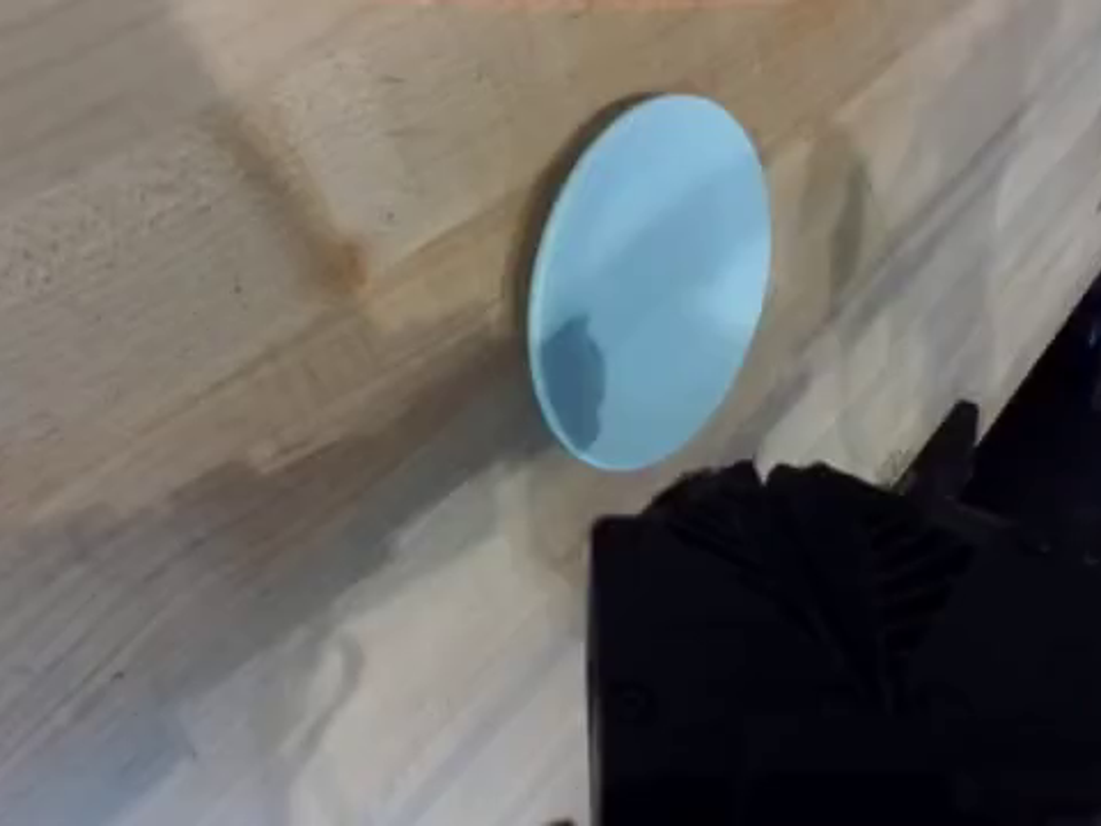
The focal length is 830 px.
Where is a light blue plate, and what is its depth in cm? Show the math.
Position in the image: (652, 271)
Endpoints: (589, 461), (709, 102)
Apparent size = sqrt((709 - 589)**2 + (461 - 102)**2) = 379 px
Physical size ~ 11.2 cm
Depth = focal length * physical size / apparent size = 830 * 11.2 / 379 = 24.5 cm
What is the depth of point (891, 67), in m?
0.336
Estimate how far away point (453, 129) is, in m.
0.193
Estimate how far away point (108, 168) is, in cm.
14.4
